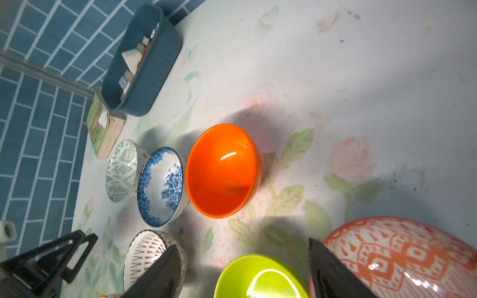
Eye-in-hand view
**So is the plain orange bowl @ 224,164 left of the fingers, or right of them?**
left

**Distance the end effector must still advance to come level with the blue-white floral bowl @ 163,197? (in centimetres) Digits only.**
18.0

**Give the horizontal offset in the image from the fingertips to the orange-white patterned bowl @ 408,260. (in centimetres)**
right: 15.1

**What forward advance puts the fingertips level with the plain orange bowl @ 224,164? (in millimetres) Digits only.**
163

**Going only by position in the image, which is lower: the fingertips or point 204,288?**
point 204,288

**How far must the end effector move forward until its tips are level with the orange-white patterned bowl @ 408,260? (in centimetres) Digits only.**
3.4

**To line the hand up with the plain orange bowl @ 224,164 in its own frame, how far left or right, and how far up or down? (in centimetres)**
left: 2.7, down: 4.1

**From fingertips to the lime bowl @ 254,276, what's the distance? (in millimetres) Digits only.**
150

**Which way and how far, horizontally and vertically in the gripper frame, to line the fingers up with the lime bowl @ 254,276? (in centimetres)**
right: 1.6, down: 13.6

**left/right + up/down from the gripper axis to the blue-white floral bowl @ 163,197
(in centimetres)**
left: 14.5, down: 11.6

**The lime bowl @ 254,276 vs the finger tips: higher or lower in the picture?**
lower

